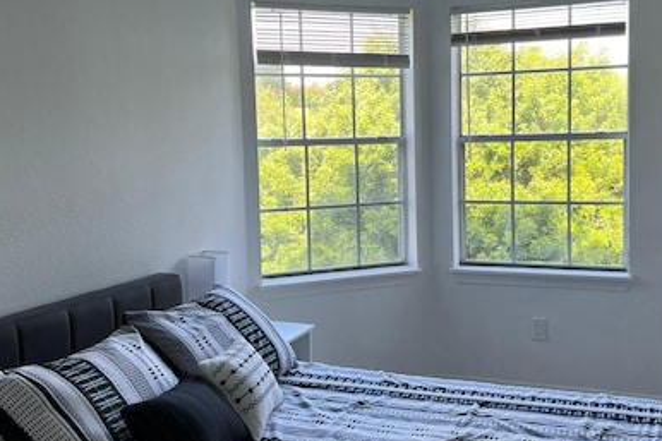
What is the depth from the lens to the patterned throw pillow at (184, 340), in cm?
265.0
